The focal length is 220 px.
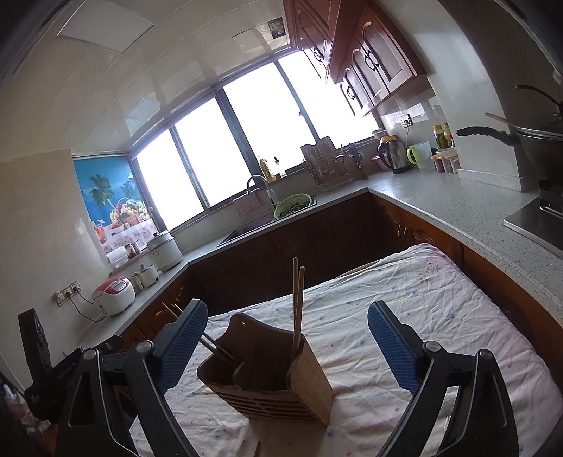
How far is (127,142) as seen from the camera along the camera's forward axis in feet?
6.091

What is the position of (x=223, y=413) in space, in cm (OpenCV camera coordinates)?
(-11.3, 31.3, 29.1)

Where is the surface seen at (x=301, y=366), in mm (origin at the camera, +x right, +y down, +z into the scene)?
(16, 136, 208)

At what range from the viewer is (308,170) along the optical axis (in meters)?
1.631

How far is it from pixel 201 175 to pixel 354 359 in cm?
227.0

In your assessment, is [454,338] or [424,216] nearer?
[454,338]

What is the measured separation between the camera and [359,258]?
142.0cm

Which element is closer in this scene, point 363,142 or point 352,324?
point 352,324

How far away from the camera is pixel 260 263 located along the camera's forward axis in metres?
1.516

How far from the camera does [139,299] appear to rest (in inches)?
45.41

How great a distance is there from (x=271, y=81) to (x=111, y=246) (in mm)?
2220

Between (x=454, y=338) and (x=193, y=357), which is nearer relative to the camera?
(x=454, y=338)

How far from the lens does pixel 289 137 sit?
191.1 cm

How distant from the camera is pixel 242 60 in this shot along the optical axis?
1505 millimetres

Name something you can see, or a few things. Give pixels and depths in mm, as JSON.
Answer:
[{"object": "wooden utensil holder", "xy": [278, 373], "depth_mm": 227}]

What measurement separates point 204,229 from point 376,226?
64.42 inches

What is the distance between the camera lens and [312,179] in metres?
1.793

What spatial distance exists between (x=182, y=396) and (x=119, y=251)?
171.1 cm
